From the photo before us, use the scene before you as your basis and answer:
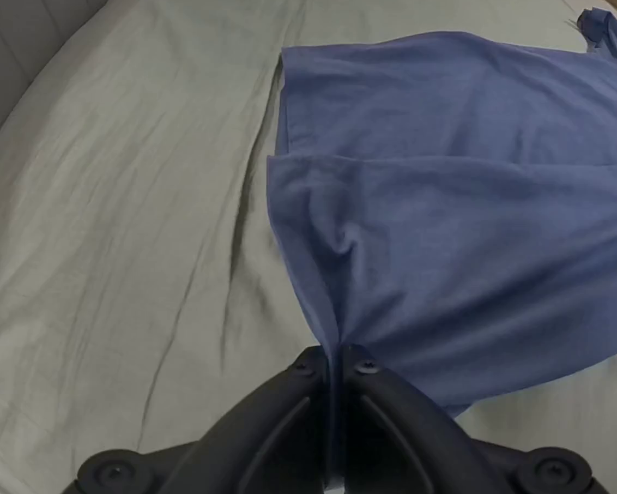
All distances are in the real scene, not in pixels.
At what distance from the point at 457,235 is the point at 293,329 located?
0.363 ft

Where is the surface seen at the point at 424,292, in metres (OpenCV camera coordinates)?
(0.060, 0.025, 0.155)

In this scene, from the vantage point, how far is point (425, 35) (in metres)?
0.263

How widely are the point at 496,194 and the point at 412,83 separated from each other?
0.133m

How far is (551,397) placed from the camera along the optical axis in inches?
5.48

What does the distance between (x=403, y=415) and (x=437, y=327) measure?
3.64 inches

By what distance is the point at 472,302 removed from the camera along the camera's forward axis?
0.492 ft

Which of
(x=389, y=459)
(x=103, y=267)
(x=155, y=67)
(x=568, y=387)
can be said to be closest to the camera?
(x=389, y=459)

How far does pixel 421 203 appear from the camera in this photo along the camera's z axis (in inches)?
7.11

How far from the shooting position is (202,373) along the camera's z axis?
0.171 m

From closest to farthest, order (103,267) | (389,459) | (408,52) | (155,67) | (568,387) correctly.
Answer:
(389,459) < (568,387) < (103,267) < (408,52) < (155,67)

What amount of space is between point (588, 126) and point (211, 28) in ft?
1.515

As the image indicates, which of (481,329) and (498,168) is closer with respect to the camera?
(481,329)

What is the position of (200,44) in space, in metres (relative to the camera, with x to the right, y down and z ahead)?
(-0.140, -0.249, 0.318)

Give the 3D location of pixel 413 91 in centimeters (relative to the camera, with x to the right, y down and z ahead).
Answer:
(9.0, -13.4, 23.4)

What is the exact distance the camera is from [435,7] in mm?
309

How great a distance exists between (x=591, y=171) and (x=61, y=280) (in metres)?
0.442

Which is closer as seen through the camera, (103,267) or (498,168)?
(498,168)

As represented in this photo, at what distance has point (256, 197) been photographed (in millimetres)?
214

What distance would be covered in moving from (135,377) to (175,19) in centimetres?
49.2

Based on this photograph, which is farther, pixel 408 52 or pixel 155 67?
pixel 155 67

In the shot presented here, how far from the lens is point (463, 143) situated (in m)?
0.202

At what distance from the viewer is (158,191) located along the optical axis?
0.748ft
